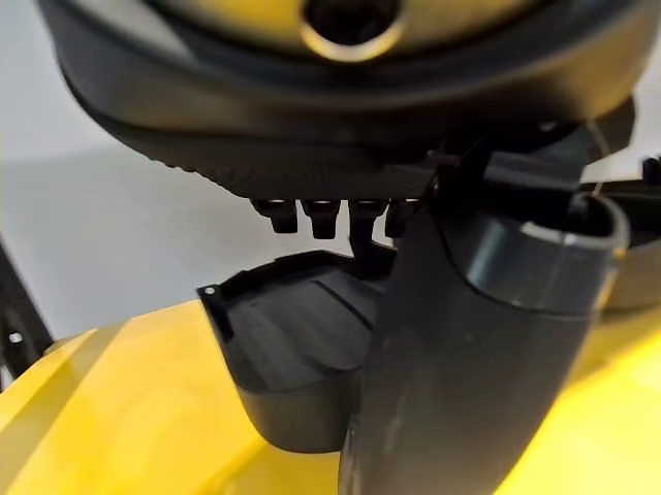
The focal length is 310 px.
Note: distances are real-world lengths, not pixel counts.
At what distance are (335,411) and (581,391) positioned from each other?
0.09 metres

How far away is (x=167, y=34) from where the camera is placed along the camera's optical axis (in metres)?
0.04

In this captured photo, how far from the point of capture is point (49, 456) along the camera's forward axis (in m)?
0.10

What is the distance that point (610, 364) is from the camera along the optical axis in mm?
124

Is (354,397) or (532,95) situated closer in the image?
(532,95)

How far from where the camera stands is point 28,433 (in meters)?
0.12

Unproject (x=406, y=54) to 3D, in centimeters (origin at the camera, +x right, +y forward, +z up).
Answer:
(0.8, 4.3, 2.8)

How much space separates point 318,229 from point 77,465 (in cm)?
11.5

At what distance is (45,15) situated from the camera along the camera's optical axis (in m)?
0.04

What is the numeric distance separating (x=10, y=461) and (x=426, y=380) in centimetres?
14.9

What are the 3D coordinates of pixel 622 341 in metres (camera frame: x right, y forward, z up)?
(0.118, 0.133, -0.035)

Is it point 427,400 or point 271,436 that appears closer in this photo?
point 427,400

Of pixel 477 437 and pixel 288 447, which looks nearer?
pixel 477 437

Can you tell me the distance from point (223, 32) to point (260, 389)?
91 mm

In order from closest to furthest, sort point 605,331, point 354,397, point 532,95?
point 532,95 → point 354,397 → point 605,331

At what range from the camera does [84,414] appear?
124mm

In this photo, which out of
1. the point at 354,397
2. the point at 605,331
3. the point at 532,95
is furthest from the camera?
the point at 605,331

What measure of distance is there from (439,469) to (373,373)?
2.3 cm

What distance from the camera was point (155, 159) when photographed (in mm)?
64

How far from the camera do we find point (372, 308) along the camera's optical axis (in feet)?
0.43

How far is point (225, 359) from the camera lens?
115 mm

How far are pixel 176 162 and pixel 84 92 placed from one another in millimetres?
18

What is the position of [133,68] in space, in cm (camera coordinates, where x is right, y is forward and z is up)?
(-3.1, 4.5, 2.8)
